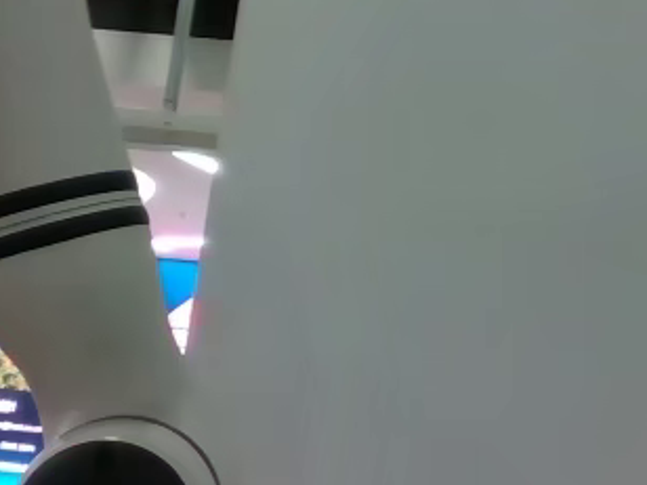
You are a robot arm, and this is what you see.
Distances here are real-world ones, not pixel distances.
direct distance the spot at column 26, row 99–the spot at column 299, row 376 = 0.375 m.
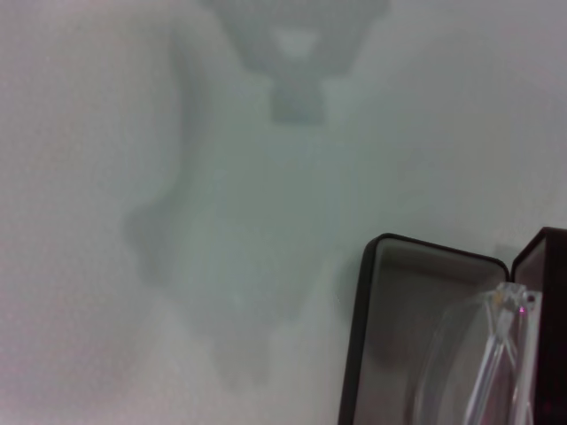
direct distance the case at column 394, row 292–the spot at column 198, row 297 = 0.089 m.
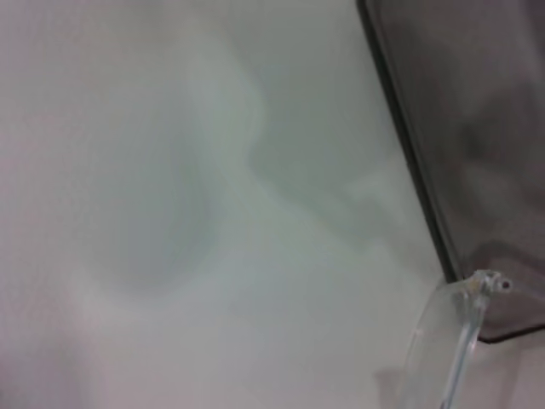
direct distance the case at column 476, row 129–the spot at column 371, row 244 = 0.067 m.
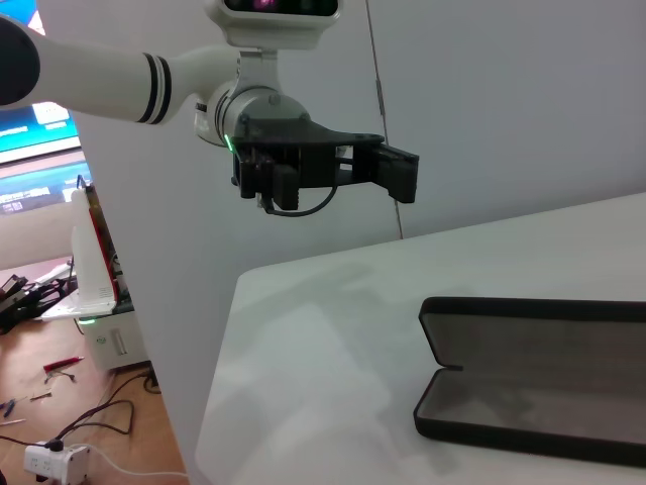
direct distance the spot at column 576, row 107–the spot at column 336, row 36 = 0.315 m.
